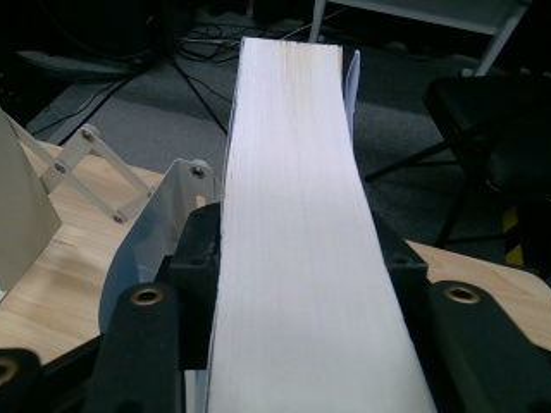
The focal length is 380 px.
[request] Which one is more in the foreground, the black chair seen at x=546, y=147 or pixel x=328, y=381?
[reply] pixel x=328, y=381
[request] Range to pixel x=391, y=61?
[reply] 1.94 metres
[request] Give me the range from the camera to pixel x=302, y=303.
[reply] 0.07 metres
